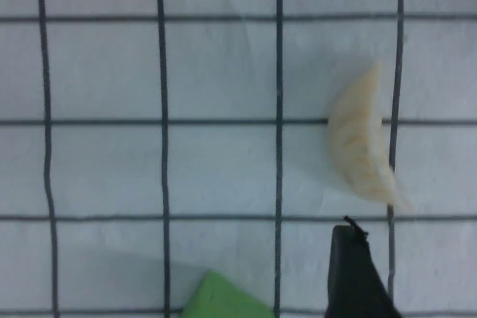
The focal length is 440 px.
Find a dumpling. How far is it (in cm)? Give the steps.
Location: (356, 138)
Endpoints: (348, 86), (374, 201)
Apparent size = sqrt((374 - 348)^2 + (201 - 86)^2) = 118 px
Real size ≈ 4.9 cm
Depth = focal length * real size / apparent size = 440 * 4.9 / 118 = 18.3 cm
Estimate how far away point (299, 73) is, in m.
0.178
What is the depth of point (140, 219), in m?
0.184
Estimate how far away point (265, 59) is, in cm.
17.7
